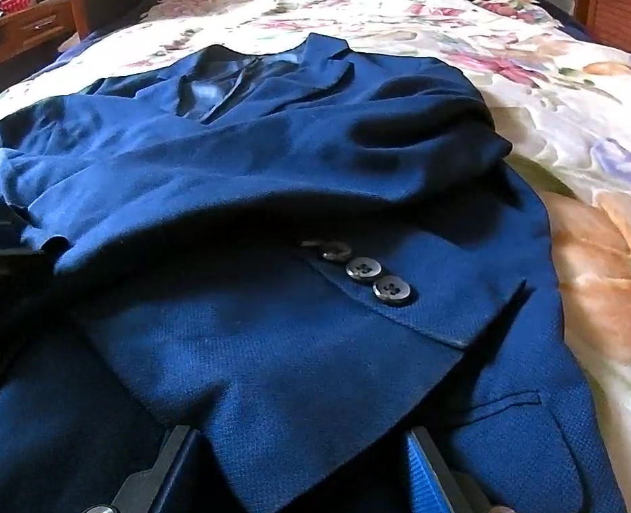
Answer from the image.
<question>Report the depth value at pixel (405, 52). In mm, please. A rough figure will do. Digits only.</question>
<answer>476</answer>
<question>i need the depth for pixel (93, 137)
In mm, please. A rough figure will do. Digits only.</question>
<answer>288</answer>
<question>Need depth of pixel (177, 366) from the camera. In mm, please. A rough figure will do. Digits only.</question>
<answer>119</answer>
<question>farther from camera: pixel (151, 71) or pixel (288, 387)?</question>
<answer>pixel (151, 71)</answer>
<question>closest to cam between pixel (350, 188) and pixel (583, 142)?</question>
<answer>pixel (350, 188)</answer>
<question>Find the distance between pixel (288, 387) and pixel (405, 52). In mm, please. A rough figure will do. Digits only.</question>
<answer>486</answer>
